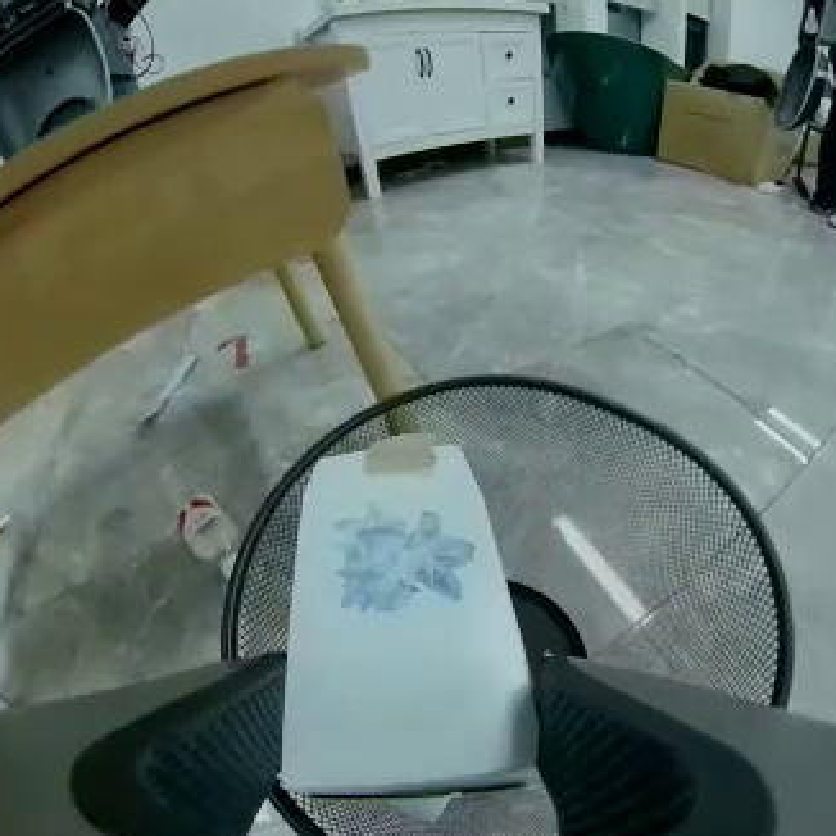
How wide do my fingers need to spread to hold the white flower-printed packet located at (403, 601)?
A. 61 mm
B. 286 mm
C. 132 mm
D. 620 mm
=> A
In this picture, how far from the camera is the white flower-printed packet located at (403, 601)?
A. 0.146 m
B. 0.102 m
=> B
